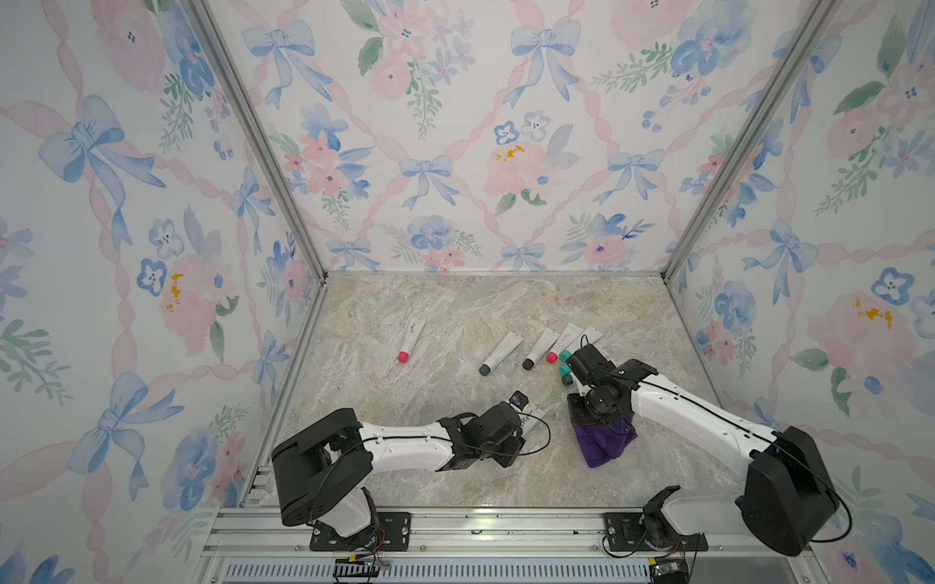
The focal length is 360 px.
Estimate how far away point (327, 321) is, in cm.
110.8
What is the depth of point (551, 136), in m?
0.92
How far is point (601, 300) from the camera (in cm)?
116.5
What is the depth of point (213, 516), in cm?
76.8
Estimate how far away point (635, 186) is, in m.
1.02
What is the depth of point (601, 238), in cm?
115.3
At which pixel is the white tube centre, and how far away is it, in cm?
(512, 340), 106.2 cm
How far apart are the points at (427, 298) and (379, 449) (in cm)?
71.9
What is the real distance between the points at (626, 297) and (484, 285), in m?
0.46
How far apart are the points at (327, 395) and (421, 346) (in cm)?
28.0
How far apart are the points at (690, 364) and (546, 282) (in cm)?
48.3
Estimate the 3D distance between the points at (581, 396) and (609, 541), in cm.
29.5
